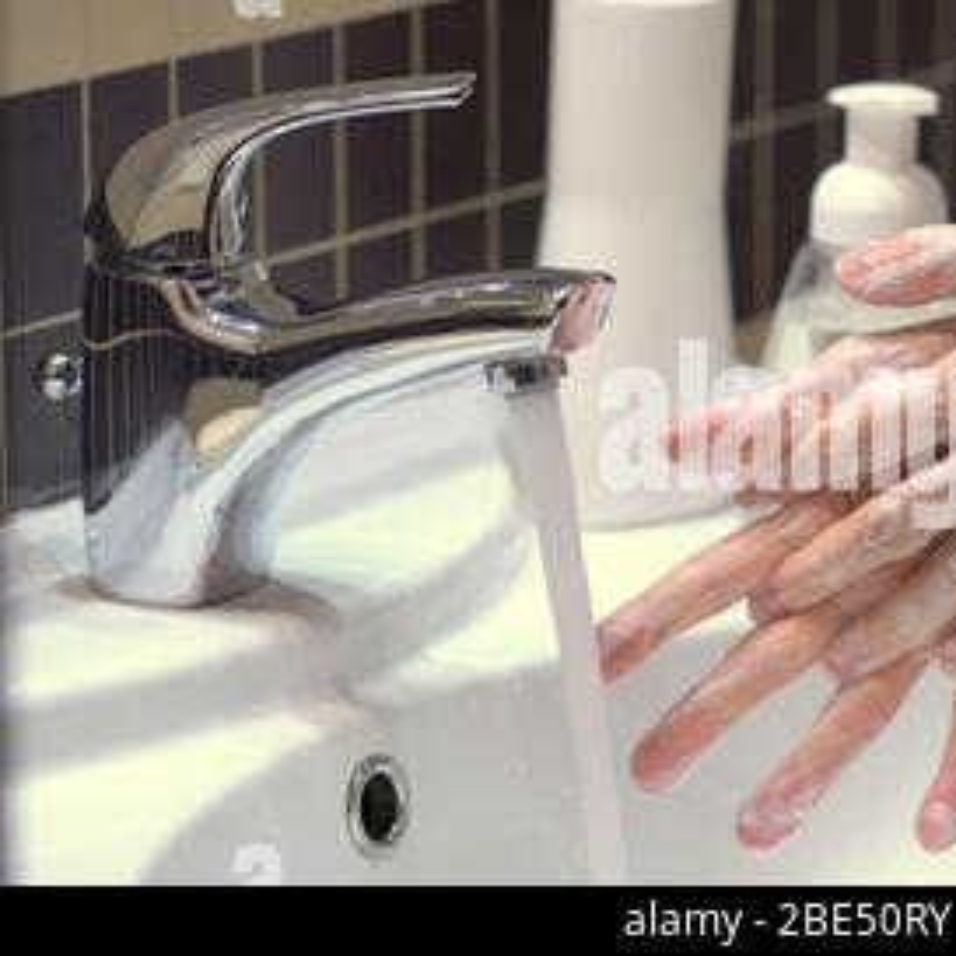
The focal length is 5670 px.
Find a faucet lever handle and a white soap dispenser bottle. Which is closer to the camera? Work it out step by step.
Faucet lever handle: pixel (215, 162), depth ≈ 182.5 cm
White soap dispenser bottle: pixel (859, 218), depth ≈ 206.4 cm
Compare the depths: 182.5 < 206.4
Answer: faucet lever handle
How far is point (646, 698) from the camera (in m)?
1.962
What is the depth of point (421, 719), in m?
1.899
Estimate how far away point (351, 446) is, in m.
1.967
